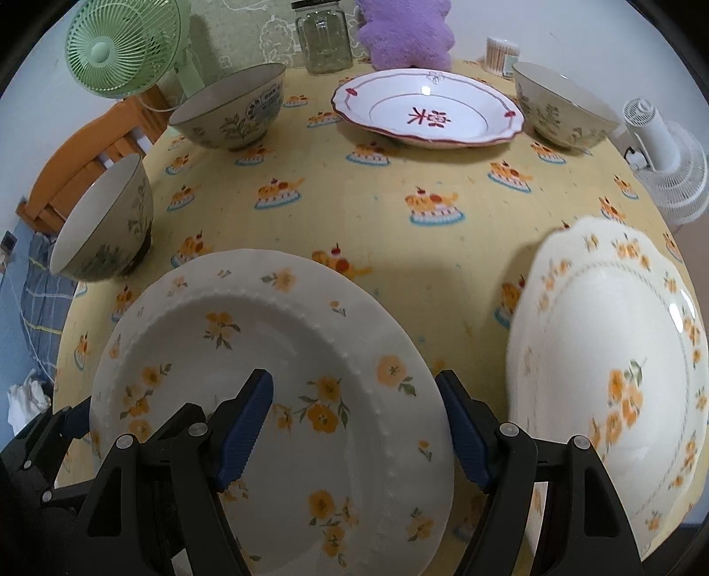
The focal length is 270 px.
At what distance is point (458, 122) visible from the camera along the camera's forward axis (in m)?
0.20

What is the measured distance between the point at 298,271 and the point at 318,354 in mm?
38

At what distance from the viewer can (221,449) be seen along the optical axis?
0.212 ft

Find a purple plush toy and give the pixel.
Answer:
(403, 35)

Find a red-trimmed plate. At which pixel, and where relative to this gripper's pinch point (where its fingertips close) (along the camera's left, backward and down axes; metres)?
[425,110], offset (-0.072, -0.087, -0.229)

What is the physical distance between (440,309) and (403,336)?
47mm

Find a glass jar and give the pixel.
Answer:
(323, 40)

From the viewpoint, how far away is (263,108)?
7.26 inches

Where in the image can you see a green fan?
(119,44)

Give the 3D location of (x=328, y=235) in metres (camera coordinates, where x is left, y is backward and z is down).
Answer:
(0.015, -0.169, -0.043)

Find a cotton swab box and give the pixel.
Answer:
(500, 53)

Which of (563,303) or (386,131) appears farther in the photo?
(386,131)

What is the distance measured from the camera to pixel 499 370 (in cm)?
12.3

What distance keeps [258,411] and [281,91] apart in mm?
258

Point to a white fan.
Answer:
(665, 150)

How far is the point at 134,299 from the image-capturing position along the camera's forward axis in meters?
0.17

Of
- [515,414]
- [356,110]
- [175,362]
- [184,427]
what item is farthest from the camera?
[356,110]

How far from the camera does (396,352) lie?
101 millimetres

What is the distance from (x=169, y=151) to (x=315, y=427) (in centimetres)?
39.6

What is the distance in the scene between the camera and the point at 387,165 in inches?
7.55

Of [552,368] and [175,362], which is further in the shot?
[175,362]

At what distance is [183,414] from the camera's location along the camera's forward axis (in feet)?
0.35

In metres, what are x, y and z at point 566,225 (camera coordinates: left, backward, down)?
(-0.161, -0.152, -0.058)
